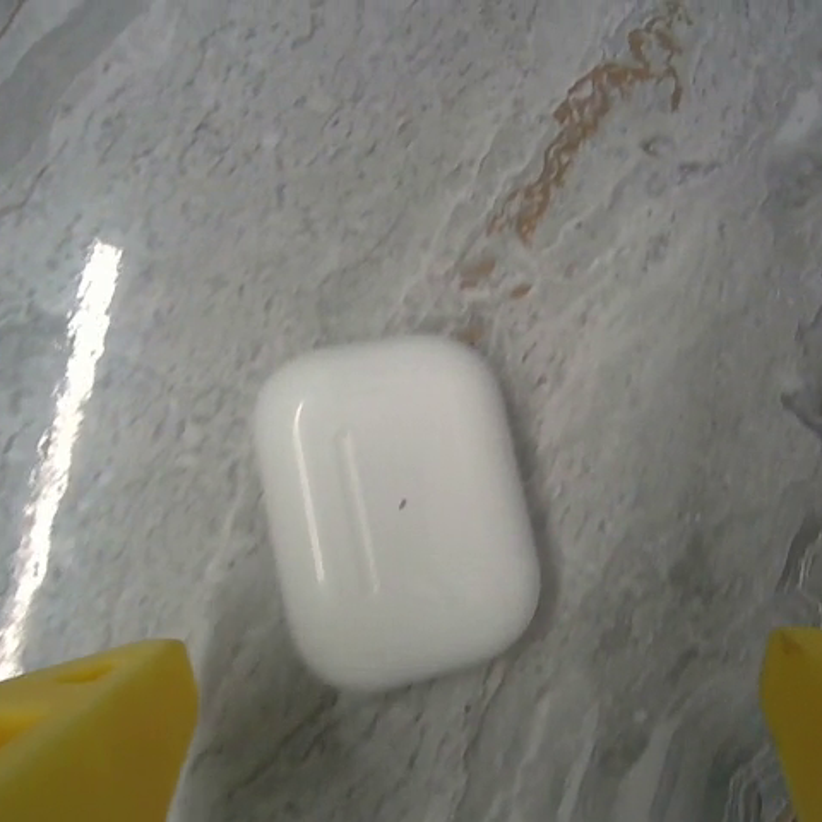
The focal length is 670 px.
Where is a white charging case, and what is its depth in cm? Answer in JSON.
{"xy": [408, 565], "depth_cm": 11.0}
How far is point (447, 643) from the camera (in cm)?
11.1
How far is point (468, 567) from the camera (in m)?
0.112
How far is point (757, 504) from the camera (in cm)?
14.1
